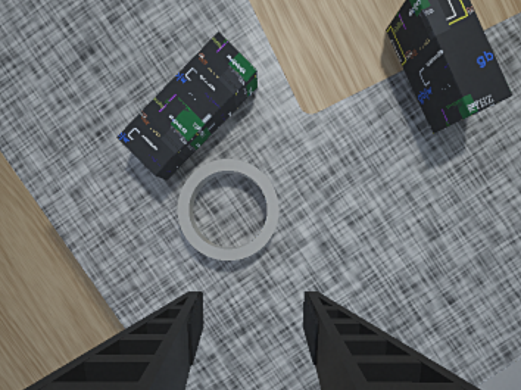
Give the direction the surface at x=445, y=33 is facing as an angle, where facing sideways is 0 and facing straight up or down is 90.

90°

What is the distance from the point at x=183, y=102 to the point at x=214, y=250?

140 millimeters

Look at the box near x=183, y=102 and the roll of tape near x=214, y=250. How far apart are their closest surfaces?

19 millimeters

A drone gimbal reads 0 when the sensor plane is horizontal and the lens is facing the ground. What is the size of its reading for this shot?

4°

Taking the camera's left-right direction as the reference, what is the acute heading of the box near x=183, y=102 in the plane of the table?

45°

